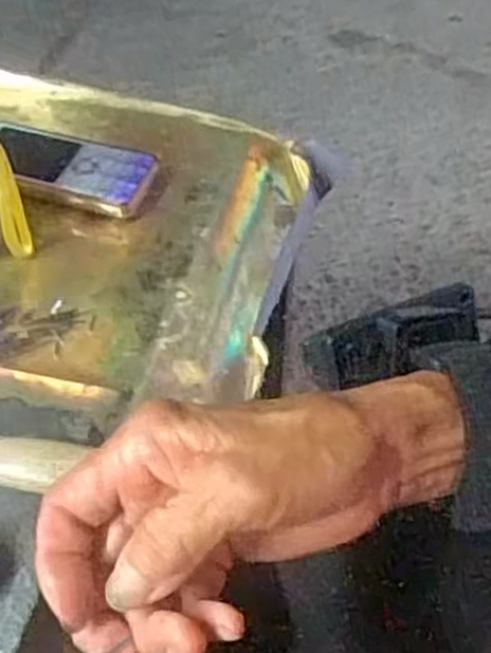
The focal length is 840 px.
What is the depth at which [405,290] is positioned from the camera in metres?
1.291

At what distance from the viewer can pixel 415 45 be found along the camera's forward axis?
5.662 ft

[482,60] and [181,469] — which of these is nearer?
[181,469]

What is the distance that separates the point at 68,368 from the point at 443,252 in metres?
0.958

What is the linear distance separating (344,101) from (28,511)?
139.3cm

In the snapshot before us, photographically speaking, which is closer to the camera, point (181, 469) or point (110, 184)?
point (181, 469)

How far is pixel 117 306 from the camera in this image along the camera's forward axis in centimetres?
49.0

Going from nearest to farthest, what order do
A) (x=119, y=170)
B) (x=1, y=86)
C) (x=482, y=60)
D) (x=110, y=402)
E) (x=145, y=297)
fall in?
(x=110, y=402) → (x=145, y=297) → (x=119, y=170) → (x=1, y=86) → (x=482, y=60)

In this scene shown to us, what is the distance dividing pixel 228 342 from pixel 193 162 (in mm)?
150

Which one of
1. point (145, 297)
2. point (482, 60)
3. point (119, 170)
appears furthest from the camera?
point (482, 60)

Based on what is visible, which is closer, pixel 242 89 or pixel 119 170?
pixel 119 170

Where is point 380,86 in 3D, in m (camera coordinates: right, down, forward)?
(0.258, -0.461, 1.633)

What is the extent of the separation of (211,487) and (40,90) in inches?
17.52

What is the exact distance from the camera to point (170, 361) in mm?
466

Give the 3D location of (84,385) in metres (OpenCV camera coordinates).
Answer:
(-0.087, 0.032, 0.449)

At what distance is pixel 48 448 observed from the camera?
13.19 inches

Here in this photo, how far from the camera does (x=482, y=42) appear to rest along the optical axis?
1.750 metres

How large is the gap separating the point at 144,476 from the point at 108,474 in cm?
1.1

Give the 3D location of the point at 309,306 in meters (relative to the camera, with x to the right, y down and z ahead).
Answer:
(0.093, -0.028, 1.226)

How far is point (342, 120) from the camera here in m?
1.569

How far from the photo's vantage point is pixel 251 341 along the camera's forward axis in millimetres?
505

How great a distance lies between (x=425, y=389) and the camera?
0.910 ft

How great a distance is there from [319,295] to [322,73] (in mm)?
629
